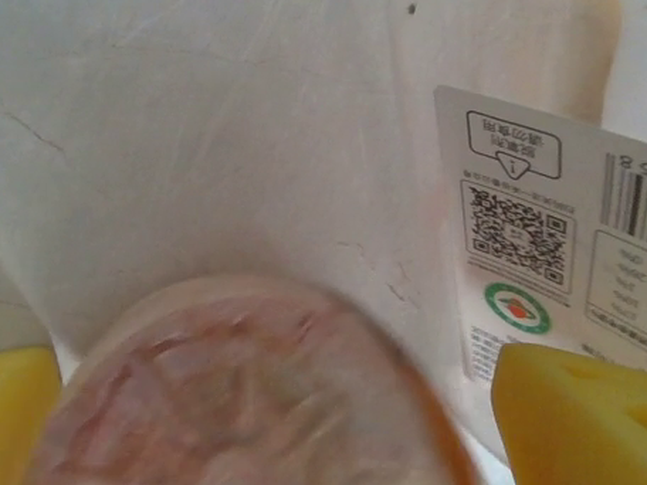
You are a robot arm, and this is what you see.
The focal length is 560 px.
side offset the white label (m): 0.039 right
